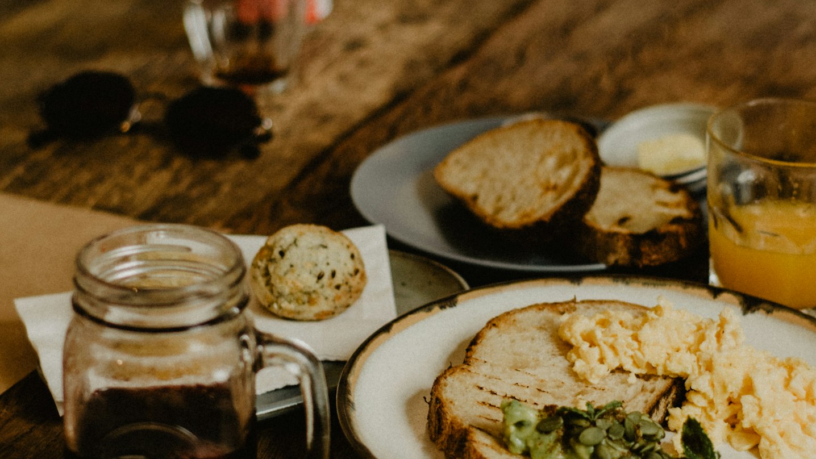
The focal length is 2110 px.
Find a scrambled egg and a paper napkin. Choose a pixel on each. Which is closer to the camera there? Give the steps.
Scrambled egg: at (721, 379), depth ≈ 82.3 cm
Paper napkin: at (312, 333), depth ≈ 91.9 cm
Comparison: 82.3 < 91.9
Closer to the camera: scrambled egg
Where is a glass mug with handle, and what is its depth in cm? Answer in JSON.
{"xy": [173, 409], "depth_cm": 76.5}
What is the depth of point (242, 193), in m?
1.10
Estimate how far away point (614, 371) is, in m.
0.85
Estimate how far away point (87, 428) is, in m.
0.77
